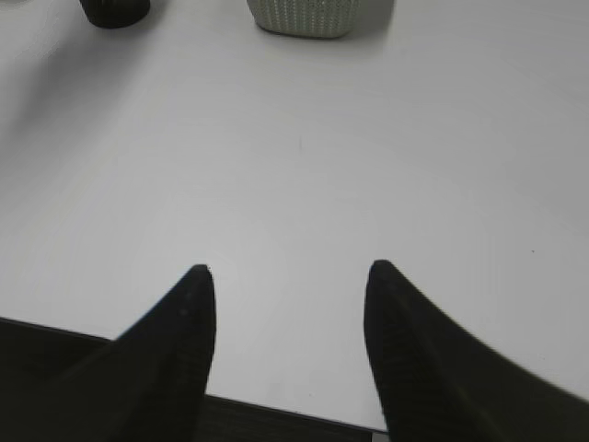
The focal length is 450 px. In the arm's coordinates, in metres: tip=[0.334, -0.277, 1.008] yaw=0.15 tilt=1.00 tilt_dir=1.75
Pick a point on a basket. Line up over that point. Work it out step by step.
Basket: at (319, 18)
Going straight down, the gripper lands at: (303, 418)
Offset right in the picture ≈ 0.029 m
Offset up in the picture ≈ 0.385 m
Picture right, in the arm's axes = (cos(yaw), sin(yaw)) = (cos(0.15), sin(0.15)) = (0.989, 0.149)
Picture up, in the arm's axes = (-sin(yaw), cos(yaw)) = (-0.149, 0.989)
Move = offset right × picture right + offset up × picture up = 0.029 × (0.989, 0.149) + 0.385 × (-0.149, 0.989) = (-0.029, 0.385) m
New position = tip + move = (0.334, -0.277) + (-0.029, 0.385) = (0.305, 0.108) m
Distance to move = √((-0.029)² + 0.385²) = 0.386 m
Lined up before the move (within 0.02 m)? 0.386 ≥ 0.02, so no
